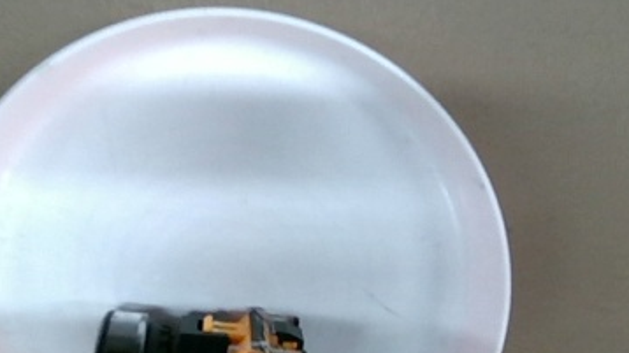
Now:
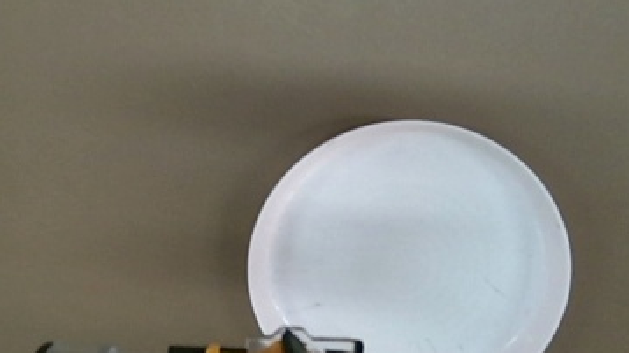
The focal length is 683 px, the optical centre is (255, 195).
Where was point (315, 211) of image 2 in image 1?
[55, 212]
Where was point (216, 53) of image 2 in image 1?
out of view
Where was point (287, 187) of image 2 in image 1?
out of view
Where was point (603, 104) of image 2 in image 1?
out of view
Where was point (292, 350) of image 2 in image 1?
on the gripper
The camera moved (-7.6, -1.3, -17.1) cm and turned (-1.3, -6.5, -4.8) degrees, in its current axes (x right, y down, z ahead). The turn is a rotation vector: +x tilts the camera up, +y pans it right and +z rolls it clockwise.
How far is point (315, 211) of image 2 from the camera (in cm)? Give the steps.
Match in image 1: (55, 212)
Lens distortion: small
Without the rotation = (55, 212) rotated by (1.3, 6.5, 4.8) degrees = (137, 183)
Parallax in x = 137 - 315 = -178 px
Pixels from centre = 137 - 255 = -118 px
Depth = (focal length * move right - pixels from centre * move ahead) / parallax = (683 * (-7.6) - (-118) * (-17.1)) / (-178) = (-5190.8 - 2017.8) / (-178) = -7208.6 / (-178) = 40.5 cm
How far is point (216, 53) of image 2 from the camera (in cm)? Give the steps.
Match in image 1: out of view, so can't triangulate
Estimated depth ~ 39.4 cm
